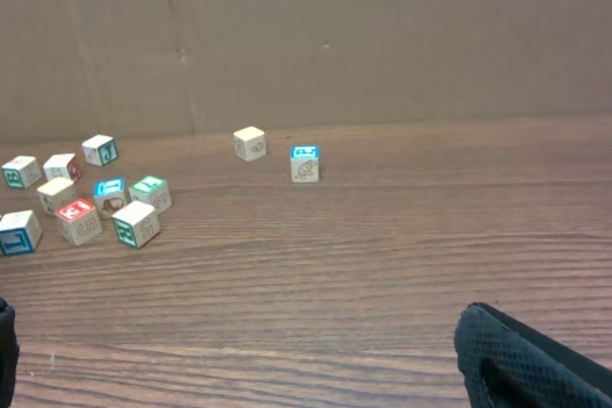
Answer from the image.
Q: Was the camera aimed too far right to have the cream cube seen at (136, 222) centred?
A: yes
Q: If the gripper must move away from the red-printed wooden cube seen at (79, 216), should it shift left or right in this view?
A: right
